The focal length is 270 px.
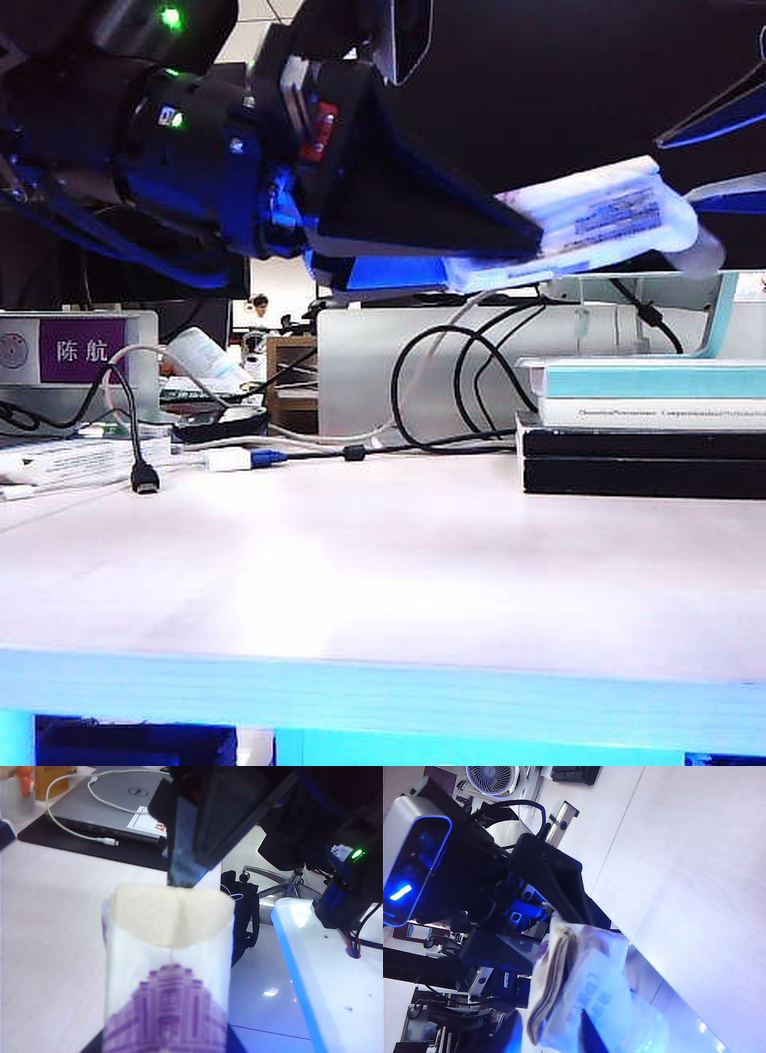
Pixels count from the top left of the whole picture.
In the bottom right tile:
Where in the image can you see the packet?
(604, 992)

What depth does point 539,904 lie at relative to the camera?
0.221 meters

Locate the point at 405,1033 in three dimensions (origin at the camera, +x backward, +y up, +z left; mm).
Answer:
(-2635, -1207, 1678)

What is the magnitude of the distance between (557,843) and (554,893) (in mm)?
50

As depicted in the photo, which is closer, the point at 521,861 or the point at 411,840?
the point at 411,840

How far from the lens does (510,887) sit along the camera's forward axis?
0.206m

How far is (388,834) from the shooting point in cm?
14.5

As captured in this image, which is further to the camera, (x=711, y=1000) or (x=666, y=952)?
(x=666, y=952)

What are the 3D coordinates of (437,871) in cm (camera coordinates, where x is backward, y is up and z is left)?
(-19.2, 2.6, 9.8)

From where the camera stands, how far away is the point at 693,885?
0.286 metres

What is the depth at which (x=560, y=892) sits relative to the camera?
0.569 feet

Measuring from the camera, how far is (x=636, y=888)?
0.375 metres

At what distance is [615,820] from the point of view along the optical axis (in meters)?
0.482

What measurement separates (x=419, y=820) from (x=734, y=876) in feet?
0.811

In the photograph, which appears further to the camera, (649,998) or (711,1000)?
(649,998)

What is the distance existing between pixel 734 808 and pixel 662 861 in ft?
0.314

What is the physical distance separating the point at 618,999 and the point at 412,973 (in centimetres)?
45.4

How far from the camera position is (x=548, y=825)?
0.658 ft
